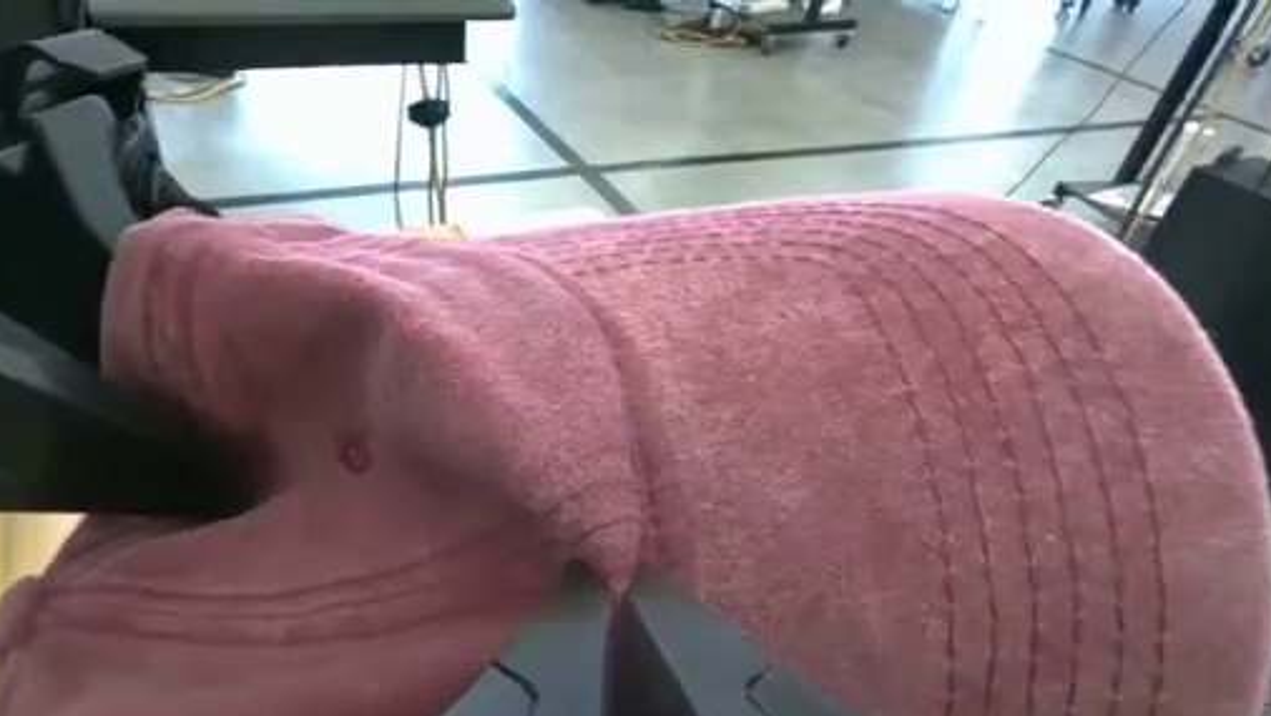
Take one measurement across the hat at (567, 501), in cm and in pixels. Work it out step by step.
Actual size ≈ 19.6 cm
Opposite edges: (58, 558), (1249, 426)
Apparent size = √((1249 - 58)² + (558 - 426)²) = 1198 px
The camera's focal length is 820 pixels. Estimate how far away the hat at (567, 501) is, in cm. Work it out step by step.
Distance from the camera = focal length × actual size / apparent size = 820 × 19.6 / 1198 = 13.4 cm
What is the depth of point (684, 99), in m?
3.542
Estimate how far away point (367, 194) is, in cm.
267.8
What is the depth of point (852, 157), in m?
3.240
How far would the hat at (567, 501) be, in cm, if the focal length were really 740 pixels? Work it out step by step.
Distance from the camera = focal length × actual size / apparent size = 740 × 19.6 / 1198 = 12.1 cm
